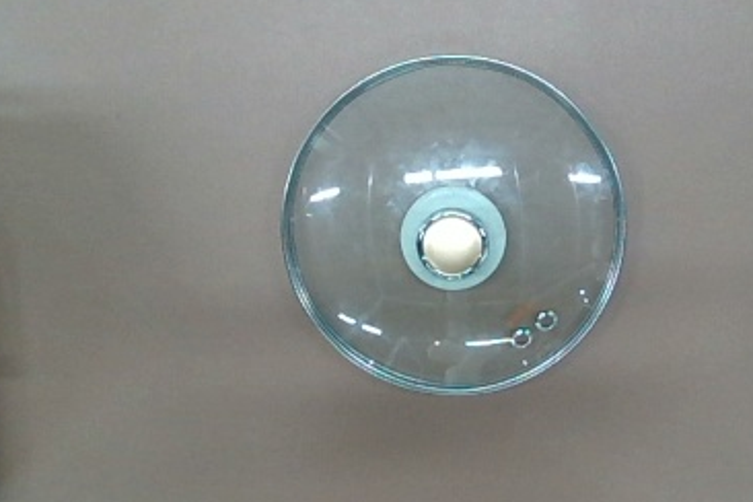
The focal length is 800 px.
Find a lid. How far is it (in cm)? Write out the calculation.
Pixel: (453, 223)
Endpoints: (282, 224), (624, 224)
Span in pixels = 624 − 282 = 342 px
Actual span ≈ 23.9 cm
Distance = focal length × actual span / span in pixels = 800 × 23.9 / 342 = 55.9 cm
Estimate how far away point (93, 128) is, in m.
0.557
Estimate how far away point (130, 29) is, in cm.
54.5
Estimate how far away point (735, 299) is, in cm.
56.1
